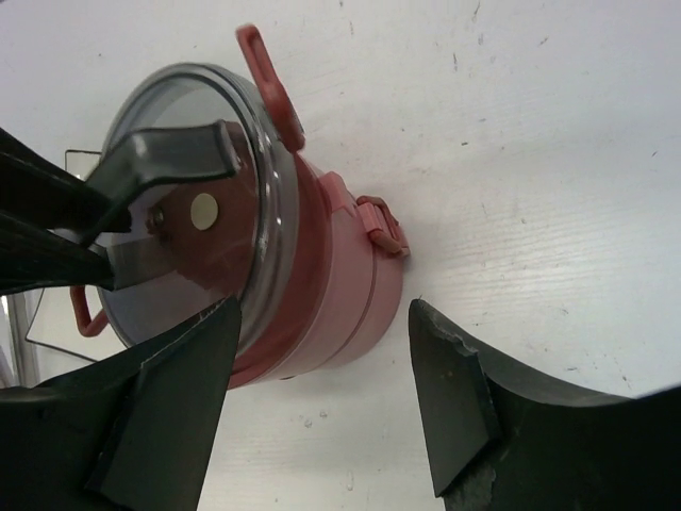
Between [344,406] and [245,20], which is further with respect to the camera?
[245,20]

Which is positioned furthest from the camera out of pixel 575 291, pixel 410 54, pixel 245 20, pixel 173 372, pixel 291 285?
pixel 245 20

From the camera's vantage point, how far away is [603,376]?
0.848 ft

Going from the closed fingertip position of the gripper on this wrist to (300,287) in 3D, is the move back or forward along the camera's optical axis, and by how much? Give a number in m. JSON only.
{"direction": "forward", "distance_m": 0.046}

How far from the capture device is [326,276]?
19.9 centimetres

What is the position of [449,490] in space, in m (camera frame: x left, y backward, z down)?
(-0.025, -0.095, 0.053)

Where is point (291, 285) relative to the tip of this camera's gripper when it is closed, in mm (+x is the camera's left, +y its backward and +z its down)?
(17, -44, -5)

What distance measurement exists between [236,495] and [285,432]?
0.236 feet

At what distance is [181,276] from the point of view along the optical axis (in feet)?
0.744

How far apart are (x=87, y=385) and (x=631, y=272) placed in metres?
0.297

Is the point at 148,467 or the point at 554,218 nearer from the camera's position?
the point at 148,467

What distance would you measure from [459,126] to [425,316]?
9.37 inches

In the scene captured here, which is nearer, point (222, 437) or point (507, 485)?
point (507, 485)

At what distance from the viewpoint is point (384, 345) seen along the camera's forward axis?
316 mm

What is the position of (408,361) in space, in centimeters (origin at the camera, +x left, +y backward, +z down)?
(-5.0, -30.8, 7.3)

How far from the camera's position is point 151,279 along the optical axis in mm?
225

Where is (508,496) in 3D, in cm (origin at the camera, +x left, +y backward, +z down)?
(-2.8, -6.9, 3.9)

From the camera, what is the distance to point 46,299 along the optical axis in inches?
17.90

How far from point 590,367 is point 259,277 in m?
0.222

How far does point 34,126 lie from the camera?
0.537 meters

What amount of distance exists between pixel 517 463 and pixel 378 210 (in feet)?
0.714

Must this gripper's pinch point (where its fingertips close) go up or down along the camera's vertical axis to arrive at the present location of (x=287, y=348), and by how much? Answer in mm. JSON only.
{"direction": "down", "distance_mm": 25}

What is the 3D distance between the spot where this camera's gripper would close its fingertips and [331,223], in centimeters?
6.3

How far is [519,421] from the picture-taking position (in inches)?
2.31

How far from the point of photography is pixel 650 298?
0.836 feet

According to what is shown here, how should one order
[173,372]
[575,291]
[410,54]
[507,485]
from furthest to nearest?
[410,54], [575,291], [173,372], [507,485]

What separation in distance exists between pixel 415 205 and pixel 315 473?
222 mm
